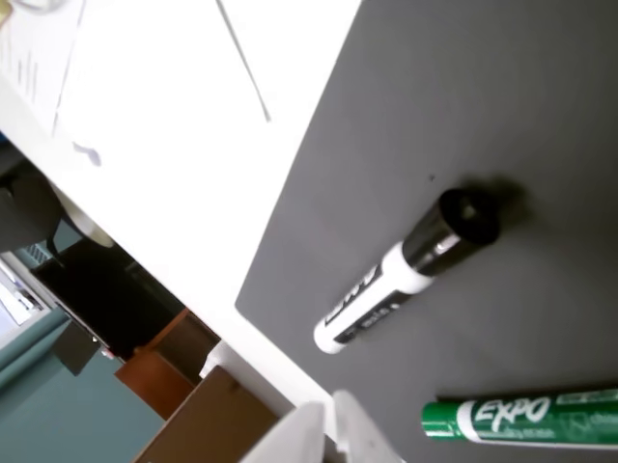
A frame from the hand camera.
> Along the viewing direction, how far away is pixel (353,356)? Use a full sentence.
The distance from the camera to pixel (353,356) is 20.5 cm.
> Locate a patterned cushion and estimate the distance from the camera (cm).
There isn't a patterned cushion in this view.
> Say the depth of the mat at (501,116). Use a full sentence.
From the viewpoint of this photo, the mat at (501,116) is 7.9 cm away.
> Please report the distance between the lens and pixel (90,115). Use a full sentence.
From the viewpoint of this photo, pixel (90,115) is 21.9 cm away.
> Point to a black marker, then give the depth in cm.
(407,270), 10.5 cm
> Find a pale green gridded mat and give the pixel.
I don't see the pale green gridded mat anywhere in the frame.
